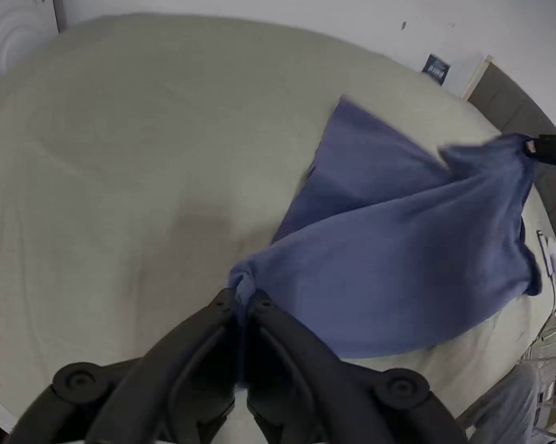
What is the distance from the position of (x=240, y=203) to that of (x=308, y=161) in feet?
0.329

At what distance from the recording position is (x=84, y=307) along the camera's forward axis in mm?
129

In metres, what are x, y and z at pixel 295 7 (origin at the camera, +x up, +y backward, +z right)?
(0.843, -0.634, 0.108)

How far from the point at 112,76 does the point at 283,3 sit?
0.777 meters

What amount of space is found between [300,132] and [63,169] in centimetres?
29.4

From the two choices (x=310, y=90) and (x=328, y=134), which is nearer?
(x=328, y=134)

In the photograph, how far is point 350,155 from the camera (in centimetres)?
26.7

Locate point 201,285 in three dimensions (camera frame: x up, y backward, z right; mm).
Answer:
(-50, -166, -58)

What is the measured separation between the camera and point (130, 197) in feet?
0.589

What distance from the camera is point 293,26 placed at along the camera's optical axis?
704 mm

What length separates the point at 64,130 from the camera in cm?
18.9

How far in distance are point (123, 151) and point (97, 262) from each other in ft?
0.414

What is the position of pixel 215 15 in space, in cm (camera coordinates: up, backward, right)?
(82.6, -62.8, -22.1)

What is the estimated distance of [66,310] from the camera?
0.122 m

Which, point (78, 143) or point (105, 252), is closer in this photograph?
point (105, 252)

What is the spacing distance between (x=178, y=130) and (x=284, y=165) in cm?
13.0

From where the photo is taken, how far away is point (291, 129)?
10.93 inches

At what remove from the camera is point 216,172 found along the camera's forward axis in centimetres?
21.6

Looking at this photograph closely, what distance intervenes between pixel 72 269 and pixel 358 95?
522mm

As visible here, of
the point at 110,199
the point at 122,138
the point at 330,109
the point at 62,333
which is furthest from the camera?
the point at 330,109

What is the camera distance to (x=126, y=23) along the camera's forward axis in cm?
44.4

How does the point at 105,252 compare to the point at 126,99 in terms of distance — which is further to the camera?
the point at 126,99

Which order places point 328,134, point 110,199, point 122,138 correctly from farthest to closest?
point 328,134, point 122,138, point 110,199
